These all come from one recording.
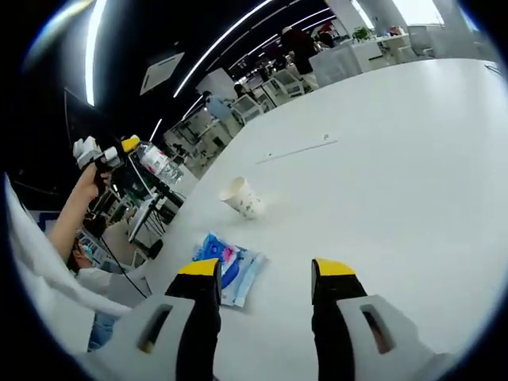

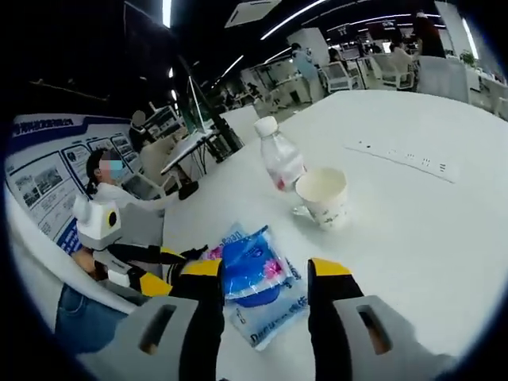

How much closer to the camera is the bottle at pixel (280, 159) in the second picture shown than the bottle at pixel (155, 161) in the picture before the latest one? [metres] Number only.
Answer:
0.120
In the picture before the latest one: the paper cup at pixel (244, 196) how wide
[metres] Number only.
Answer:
0.057
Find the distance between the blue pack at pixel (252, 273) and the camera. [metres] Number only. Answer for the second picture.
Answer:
0.217
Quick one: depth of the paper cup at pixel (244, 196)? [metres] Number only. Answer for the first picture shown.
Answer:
0.335
